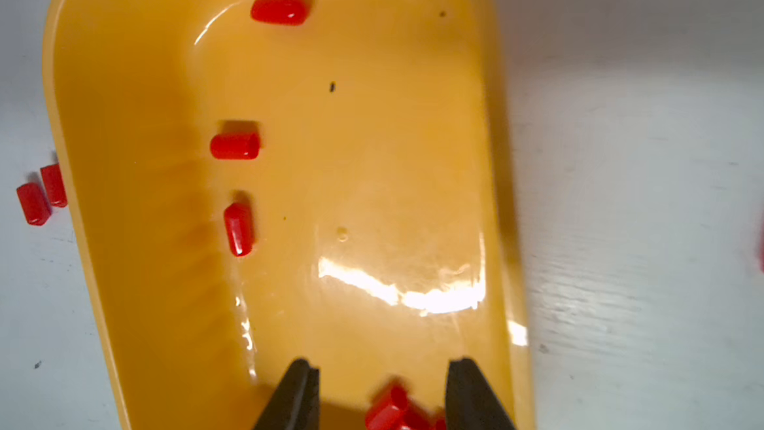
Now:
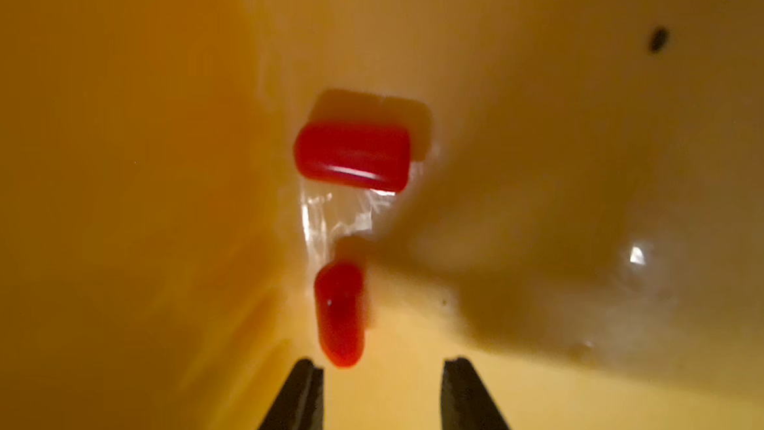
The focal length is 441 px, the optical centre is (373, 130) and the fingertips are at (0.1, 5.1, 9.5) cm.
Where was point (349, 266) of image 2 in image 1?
[241, 201]
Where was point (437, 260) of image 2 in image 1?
[277, 194]
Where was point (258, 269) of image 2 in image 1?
[196, 208]
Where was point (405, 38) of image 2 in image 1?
[249, 91]
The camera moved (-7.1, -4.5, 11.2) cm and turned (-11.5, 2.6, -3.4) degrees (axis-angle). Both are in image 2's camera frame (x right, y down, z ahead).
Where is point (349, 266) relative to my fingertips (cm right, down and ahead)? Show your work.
Same point in image 1: (241, 201)
Lens distortion: small
With the camera's turn undone = (241, 201) rotated by (11.5, -2.6, 3.4) degrees = (219, 104)
Disparity in y = 104 - 266 = -162 px
Pixels from centre = 104 - 130 = -26 px
Depth = (focal length × move down - pixels from centre × move ahead) / disparity = (441 × (-4.5) - (-26) × 11.2) / (-162) = (-1984.5 - (-291.2)) / (-162) = -1693.3 / (-162) = 10.5 cm
Right of the camera ≈ -0.6 cm
Down from the camera ≈ 3.0 cm
Offset = (right, down, depth) - fingertips = (-0.6, 3.0, 10.5) - (0.1, 5.1, 9.5) = (-0.7, -2.1, 1.0) cm
Between the fingers? no
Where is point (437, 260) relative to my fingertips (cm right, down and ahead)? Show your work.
Same point in image 1: (277, 194)
Lens distortion: small
With the camera's turn undone = (277, 194) rotated by (11.5, -2.6, 3.4) degrees = (256, 99)
Disparity in x = 256 - 437 = -181 px
Pixels from centre = 256 - 373 = -117 px
Depth = (focal length × move right - pixels from centre × move ahead) / disparity = (441 × (-7.1) - (-117) × 11.2) / (-181) = (-3131.1 - (-1310.4)) / (-181) = -1820.7 / (-181) = 10.1 cm
Right of the camera ≈ 1.5 cm
Down from the camera ≈ 2.8 cm
Offset = (right, down, depth) - fingertips = (1.5, 2.8, 10.1) - (0.1, 5.1, 9.5) = (1.4, -2.3, 0.6) cm
Between the fingers? no
